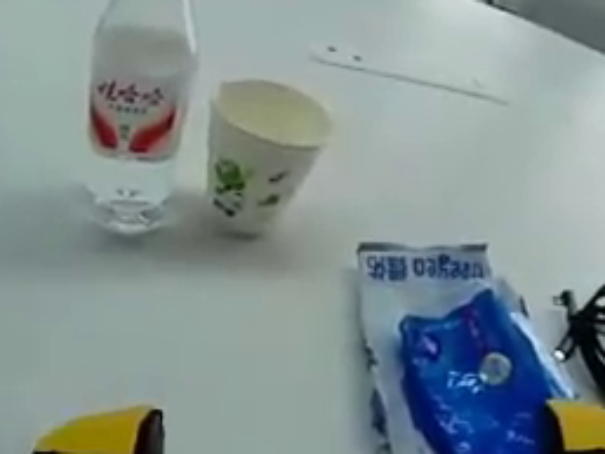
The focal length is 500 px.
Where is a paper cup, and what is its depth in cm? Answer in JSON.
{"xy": [255, 177], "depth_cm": 27.9}
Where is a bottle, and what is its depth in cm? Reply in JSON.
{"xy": [144, 34], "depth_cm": 20.3}
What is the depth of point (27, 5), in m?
0.438
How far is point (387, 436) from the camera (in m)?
0.228
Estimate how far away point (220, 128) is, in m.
0.270
